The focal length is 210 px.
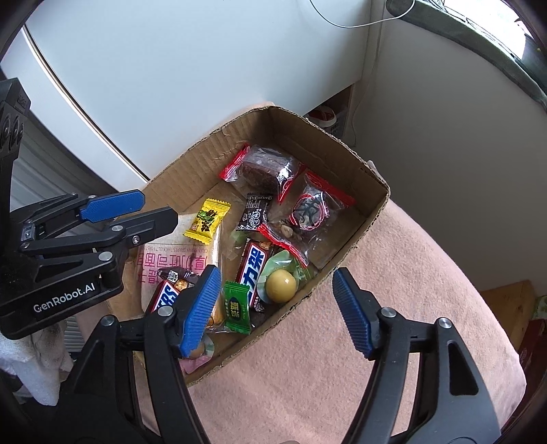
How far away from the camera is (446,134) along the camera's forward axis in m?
0.397

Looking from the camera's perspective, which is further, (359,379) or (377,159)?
(377,159)

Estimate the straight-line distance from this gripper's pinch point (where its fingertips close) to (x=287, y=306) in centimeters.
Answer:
3.9

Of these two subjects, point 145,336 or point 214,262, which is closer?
point 145,336

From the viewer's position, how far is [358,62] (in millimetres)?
434

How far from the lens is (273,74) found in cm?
30.7

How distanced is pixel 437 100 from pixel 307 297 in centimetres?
56.9

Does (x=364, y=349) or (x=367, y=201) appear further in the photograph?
(x=367, y=201)

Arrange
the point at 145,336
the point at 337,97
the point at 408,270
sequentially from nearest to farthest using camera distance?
the point at 145,336 → the point at 408,270 → the point at 337,97

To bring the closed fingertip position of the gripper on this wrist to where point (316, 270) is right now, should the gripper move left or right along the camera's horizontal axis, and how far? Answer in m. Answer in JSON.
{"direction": "right", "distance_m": 0.039}

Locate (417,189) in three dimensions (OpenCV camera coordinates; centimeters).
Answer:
(52.4, -10.0, 63.7)

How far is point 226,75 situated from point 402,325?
33.1cm

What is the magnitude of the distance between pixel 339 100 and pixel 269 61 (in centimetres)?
42.1

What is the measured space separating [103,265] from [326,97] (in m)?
0.559

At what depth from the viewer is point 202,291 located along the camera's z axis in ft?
0.282

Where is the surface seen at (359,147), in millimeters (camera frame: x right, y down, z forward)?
(336, -273, 752)

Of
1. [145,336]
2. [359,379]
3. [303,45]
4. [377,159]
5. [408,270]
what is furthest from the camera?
[377,159]

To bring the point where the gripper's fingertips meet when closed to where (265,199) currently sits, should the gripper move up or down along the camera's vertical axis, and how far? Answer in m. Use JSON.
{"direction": "up", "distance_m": 0.053}

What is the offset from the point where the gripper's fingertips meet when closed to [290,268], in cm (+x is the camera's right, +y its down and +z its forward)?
(1.2, 0.8, 4.8)

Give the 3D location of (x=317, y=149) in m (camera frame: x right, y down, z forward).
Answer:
(0.044, -0.069, 0.209)

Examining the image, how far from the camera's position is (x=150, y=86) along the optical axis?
0.184 metres

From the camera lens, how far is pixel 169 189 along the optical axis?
204 mm

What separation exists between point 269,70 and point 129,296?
1.247ft

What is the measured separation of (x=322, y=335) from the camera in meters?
0.173

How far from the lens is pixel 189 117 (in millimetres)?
261

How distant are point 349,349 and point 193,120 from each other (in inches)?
13.57

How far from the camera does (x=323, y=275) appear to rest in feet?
0.472
